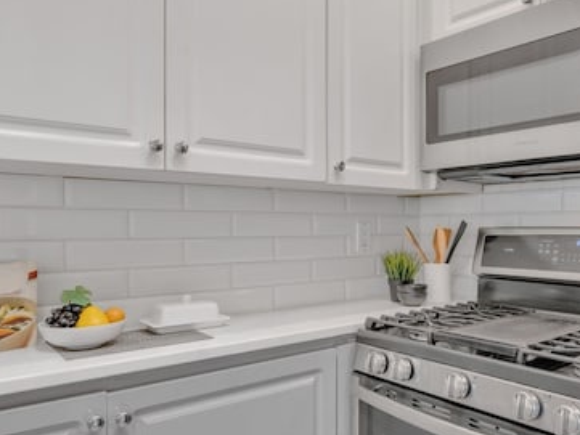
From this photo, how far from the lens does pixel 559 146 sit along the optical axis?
1.45m

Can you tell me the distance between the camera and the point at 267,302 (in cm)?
195

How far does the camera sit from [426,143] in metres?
1.90

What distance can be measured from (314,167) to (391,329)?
565 millimetres

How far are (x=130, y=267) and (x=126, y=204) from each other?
0.19m

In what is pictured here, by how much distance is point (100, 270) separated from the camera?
1646 mm

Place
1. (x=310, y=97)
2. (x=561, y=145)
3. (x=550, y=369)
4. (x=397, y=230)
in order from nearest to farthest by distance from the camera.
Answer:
(x=550, y=369)
(x=561, y=145)
(x=310, y=97)
(x=397, y=230)

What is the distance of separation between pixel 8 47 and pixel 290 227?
3.50 ft

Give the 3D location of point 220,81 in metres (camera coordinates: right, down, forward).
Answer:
(-0.19, -0.38, 1.53)

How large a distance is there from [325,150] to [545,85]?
70 centimetres

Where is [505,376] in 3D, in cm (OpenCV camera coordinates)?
(50, 37, 116)

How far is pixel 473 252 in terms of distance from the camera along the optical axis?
6.82ft

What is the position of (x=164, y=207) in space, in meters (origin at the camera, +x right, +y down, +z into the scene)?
(-0.40, -0.03, 1.76)

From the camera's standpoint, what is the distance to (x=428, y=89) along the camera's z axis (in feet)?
6.20

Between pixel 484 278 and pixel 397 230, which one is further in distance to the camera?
pixel 397 230

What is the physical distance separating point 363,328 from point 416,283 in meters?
0.63

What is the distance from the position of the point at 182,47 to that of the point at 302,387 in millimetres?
985

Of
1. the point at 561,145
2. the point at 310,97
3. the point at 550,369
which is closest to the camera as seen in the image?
the point at 550,369

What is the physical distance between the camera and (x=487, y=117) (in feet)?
5.47

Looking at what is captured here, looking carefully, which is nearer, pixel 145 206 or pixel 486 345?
pixel 486 345

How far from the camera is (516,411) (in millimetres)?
1121

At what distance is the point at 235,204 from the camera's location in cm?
190

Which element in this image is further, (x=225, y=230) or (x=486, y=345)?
(x=225, y=230)
